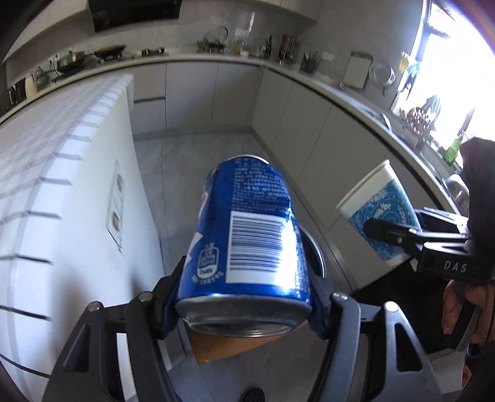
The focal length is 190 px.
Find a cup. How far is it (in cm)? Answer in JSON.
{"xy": [380, 197], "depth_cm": 13.1}
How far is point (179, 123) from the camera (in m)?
1.580
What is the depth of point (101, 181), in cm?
23.6
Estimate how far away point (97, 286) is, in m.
0.154
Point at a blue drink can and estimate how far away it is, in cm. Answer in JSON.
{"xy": [244, 284], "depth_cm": 6.9}
